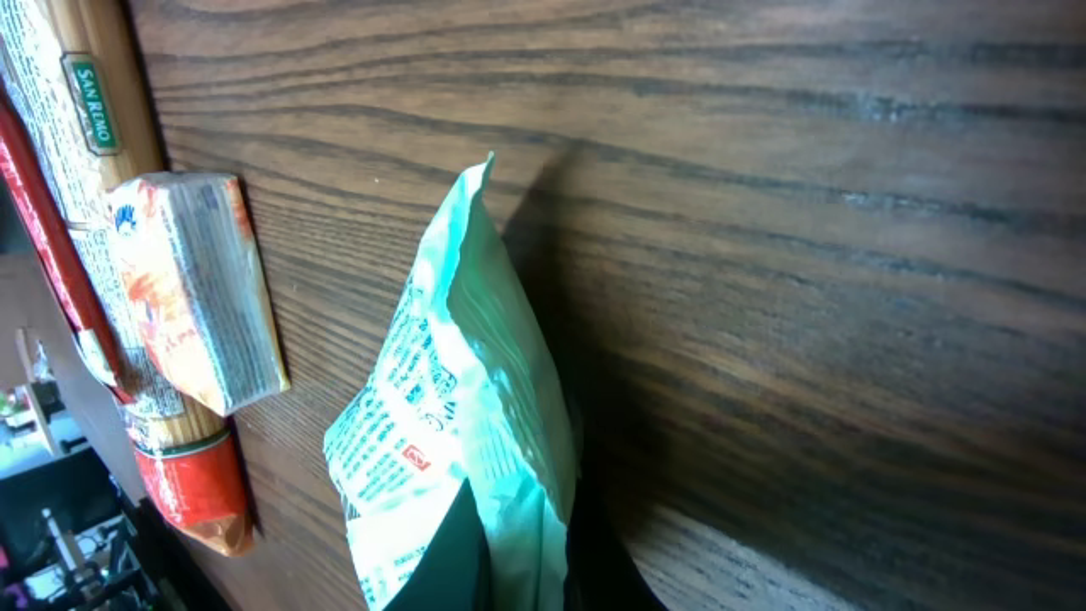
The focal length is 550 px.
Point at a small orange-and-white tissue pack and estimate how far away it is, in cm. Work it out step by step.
Position in the image: (187, 257)
Edges: (163, 173), (231, 412)
Size in pixels = sqrt((231 - 163)^2 + (412 - 173)^2) = 248 px
True size: about 7.6 cm
Distance = focal length * true size / size in pixels = 550 * 7.6 / 248 = 16.9 cm
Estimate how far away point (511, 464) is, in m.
0.08
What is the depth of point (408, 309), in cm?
10.3
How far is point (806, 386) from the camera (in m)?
0.07
